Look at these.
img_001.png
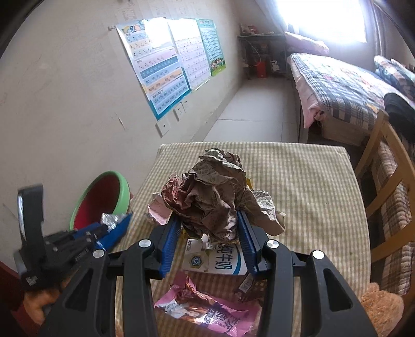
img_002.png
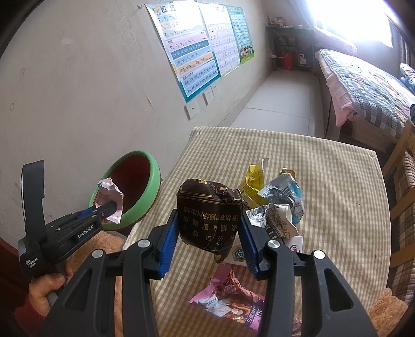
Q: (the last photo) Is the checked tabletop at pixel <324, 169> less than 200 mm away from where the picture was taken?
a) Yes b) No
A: b
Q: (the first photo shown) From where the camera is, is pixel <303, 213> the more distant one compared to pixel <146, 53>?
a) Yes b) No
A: b
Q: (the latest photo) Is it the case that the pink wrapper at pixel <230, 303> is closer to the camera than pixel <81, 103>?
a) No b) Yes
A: b
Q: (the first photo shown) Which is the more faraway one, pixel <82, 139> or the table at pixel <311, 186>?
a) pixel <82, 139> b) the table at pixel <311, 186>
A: a
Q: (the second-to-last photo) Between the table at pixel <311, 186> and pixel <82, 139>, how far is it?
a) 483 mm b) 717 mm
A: b
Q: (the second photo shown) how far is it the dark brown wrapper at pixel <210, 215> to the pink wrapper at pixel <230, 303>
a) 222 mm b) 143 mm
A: b
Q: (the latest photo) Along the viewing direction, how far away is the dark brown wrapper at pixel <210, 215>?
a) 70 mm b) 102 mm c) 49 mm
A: b
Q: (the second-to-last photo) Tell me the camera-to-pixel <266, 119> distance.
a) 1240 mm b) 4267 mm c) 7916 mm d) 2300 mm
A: a
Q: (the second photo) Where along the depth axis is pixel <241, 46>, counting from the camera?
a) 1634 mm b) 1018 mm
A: b
